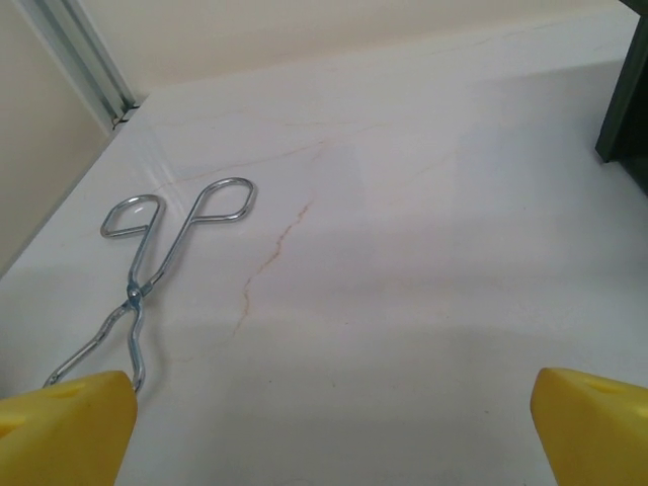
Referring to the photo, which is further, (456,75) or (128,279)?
(456,75)

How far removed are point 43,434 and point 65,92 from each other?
45.8cm

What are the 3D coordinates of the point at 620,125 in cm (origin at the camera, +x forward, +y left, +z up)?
(20.1, -15.1, 6.0)

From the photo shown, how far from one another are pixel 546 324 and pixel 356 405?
3.39 inches

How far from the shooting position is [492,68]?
0.320m

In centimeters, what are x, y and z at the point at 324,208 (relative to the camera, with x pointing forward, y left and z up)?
(24.6, 0.0, 2.1)

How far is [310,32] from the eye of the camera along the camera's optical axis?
1.317 ft

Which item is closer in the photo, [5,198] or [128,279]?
[128,279]

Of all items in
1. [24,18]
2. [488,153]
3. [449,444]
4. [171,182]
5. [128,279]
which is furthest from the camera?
[24,18]

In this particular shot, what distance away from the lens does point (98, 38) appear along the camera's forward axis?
0.426 meters

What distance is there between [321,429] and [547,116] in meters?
0.241

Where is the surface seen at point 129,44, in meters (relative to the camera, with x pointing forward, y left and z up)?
(0.427, 0.212, 0.215)

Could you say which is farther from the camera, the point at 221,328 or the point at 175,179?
the point at 175,179

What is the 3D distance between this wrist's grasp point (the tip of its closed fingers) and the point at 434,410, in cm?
7.8

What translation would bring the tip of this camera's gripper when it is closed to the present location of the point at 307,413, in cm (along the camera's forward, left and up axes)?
(6.8, 0.9, -3.5)

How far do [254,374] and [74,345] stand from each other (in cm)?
10.7

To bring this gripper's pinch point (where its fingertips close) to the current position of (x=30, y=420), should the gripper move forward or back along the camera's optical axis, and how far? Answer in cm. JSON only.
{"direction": "back", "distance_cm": 2.4}

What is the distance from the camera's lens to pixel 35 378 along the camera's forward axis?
20.2cm

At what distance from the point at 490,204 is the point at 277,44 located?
30.3cm

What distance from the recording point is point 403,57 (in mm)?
368

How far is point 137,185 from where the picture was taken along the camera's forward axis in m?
0.309

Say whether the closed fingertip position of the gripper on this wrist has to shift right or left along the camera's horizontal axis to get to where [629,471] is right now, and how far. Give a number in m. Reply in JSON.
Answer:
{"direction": "right", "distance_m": 0.049}

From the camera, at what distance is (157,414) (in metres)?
0.175

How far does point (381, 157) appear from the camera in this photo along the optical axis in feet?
0.882

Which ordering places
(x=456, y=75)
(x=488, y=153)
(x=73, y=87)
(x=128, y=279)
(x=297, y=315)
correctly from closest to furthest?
1. (x=297, y=315)
2. (x=128, y=279)
3. (x=488, y=153)
4. (x=456, y=75)
5. (x=73, y=87)

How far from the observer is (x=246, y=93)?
0.381 metres

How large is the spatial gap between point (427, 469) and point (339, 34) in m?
0.390
